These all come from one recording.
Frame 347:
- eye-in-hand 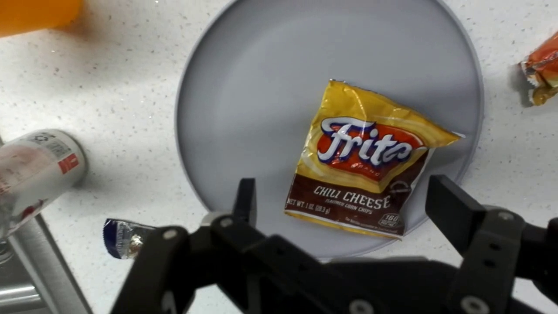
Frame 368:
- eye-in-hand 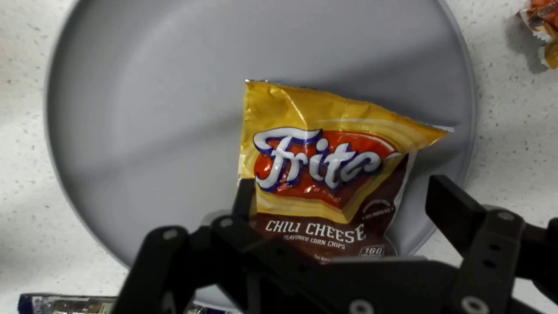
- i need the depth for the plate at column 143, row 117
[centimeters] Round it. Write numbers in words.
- twenty centimetres
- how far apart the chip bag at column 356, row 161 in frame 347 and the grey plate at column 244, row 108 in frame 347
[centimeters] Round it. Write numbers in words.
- eleven centimetres
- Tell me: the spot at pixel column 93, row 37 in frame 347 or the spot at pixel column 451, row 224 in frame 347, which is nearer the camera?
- the spot at pixel column 451, row 224 in frame 347
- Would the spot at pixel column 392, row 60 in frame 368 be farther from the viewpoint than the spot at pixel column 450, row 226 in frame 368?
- yes
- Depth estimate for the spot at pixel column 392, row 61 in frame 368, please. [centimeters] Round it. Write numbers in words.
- twenty centimetres
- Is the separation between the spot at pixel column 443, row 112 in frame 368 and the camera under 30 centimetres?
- yes
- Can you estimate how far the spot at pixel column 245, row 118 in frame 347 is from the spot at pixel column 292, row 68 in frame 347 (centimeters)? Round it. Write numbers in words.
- six centimetres
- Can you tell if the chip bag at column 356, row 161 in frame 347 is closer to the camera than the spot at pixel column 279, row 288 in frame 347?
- no
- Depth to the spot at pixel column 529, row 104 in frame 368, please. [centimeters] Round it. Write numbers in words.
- twenty-one centimetres
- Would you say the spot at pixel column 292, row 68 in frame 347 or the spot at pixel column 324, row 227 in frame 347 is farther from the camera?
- the spot at pixel column 324, row 227 in frame 347
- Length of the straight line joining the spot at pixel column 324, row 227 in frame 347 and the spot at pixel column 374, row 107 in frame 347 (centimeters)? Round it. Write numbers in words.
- thirteen centimetres
